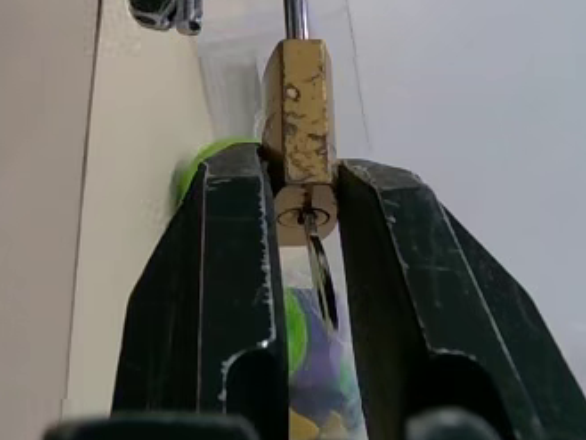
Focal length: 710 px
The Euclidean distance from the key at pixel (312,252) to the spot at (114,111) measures 0.276 m.
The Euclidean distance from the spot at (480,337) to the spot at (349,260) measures 0.027 m.
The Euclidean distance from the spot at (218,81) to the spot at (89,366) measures 0.229 m.
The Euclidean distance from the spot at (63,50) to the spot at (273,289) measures 0.286 m.
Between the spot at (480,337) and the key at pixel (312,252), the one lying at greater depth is the key at pixel (312,252).
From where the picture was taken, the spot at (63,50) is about 0.318 m away.
